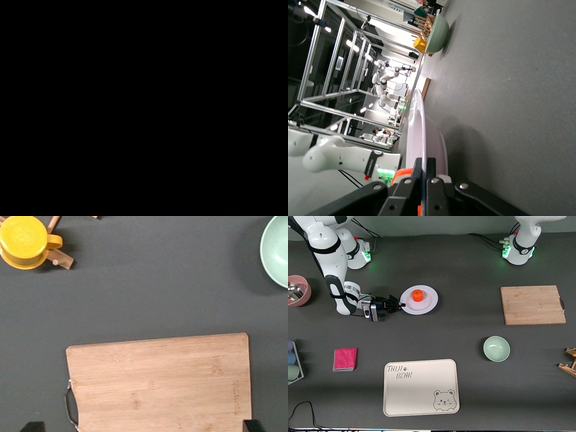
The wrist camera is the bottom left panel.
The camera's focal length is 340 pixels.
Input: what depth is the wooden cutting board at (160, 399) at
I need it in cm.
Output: ~63.0cm.
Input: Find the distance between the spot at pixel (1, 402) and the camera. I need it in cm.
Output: ~67.9cm.
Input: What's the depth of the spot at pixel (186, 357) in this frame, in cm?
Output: ~60.6cm.
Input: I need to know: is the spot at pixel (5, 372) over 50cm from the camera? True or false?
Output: True.
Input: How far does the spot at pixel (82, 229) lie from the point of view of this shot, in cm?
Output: ~58.9cm.
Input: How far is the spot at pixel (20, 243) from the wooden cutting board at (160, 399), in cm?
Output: ~35.8cm.
